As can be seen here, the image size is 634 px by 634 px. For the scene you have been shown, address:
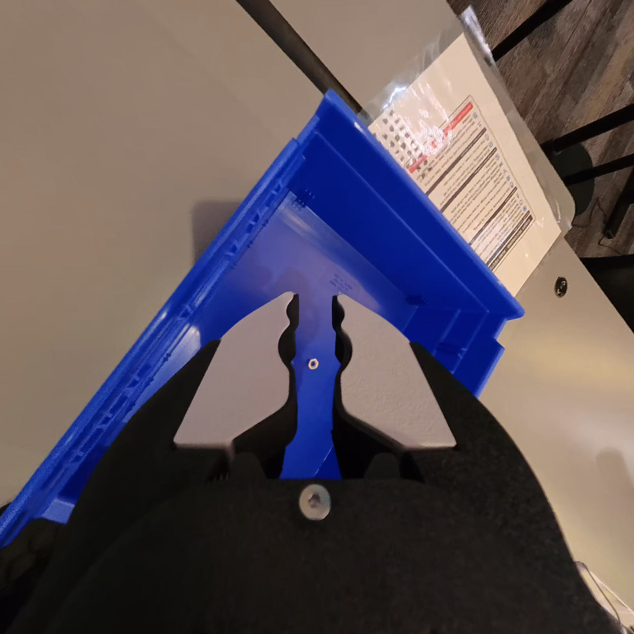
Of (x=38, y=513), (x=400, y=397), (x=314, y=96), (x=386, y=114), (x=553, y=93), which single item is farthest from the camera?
(x=553, y=93)

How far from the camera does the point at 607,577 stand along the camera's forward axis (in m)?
0.591

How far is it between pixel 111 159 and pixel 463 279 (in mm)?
283

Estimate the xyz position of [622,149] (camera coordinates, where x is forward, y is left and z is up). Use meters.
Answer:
(1.620, -1.861, 1.019)

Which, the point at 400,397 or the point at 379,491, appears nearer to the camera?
the point at 379,491

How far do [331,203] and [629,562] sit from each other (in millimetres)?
1061

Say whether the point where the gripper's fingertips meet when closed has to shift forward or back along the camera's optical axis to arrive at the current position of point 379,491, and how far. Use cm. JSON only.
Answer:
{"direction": "back", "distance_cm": 9.3}

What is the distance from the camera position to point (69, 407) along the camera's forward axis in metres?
0.200

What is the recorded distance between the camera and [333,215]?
236 mm

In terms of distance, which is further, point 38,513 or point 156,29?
point 156,29

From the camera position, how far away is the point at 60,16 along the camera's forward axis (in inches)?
6.99

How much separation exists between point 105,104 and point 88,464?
0.825ft

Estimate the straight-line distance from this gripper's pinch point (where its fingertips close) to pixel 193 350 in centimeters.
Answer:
13.7

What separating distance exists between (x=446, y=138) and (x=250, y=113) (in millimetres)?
214

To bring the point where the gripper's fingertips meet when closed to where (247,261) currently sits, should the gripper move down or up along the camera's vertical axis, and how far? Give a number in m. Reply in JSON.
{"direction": "up", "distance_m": 0.039}

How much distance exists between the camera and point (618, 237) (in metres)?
1.680

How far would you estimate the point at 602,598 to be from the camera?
13.09 inches

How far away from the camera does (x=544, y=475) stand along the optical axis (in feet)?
1.549

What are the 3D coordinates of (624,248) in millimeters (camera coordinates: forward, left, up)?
(1712, -1980, 441)

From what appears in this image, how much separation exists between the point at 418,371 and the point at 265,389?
0.047 m

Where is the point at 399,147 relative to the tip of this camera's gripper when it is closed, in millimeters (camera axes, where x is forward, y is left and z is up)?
(132, -86, 166)

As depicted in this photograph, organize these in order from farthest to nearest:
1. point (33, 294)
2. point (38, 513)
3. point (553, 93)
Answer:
point (553, 93), point (33, 294), point (38, 513)

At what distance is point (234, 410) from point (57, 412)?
0.219 meters

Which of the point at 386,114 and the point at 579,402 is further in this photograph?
the point at 579,402

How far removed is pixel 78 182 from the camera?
0.621 ft

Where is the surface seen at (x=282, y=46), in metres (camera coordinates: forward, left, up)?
(0.228, 0.030, 0.232)

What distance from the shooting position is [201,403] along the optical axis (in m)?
0.071
